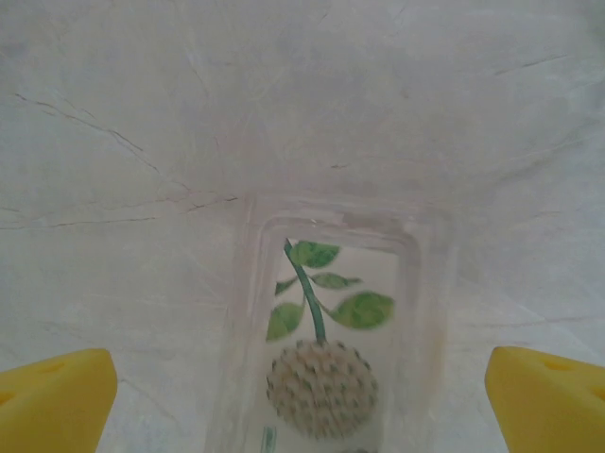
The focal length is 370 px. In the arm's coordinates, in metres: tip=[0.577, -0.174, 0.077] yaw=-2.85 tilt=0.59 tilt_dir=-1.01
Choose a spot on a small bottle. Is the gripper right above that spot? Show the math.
Small bottle: pixel (321, 311)
Going straight down, the gripper lands at: (300, 367)
Error right in the picture ≈ 0.008 m
Error up in the picture ≈ 0.015 m
Picture right, in the arm's axes = (cos(yaw), sin(yaw)) = (cos(-2.85), sin(-2.85)) = (-0.958, -0.287)
Picture up, in the arm's axes = (-sin(yaw), cos(yaw)) = (0.287, -0.958)
Move = error right · picture right + error up · picture up = 0.008 · (-0.958, -0.287) + 0.015 · (0.287, -0.958) = (-0.003, -0.017) m
New position = tip + move = (0.577, -0.174) + (-0.003, -0.017) = (0.574, -0.191) m
Distance to move = √((-0.003)² + (-0.017)²) = 0.017 m
Lined up (within 0.02 m)? 0.017 < 0.02, so yes
